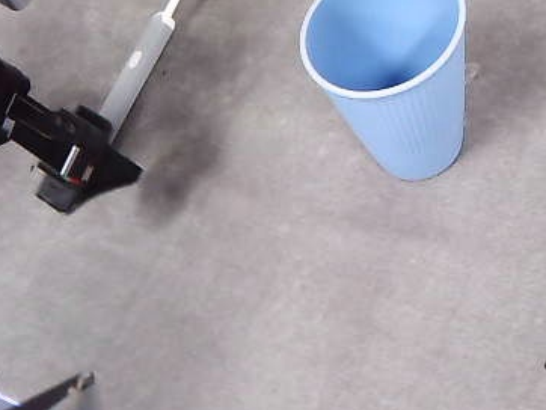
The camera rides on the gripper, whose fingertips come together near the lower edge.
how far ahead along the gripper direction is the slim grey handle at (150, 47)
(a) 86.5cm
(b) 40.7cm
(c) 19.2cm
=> b
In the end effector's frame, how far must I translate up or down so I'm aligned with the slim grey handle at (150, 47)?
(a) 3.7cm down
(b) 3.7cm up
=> b
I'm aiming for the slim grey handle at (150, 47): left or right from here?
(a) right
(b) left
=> b
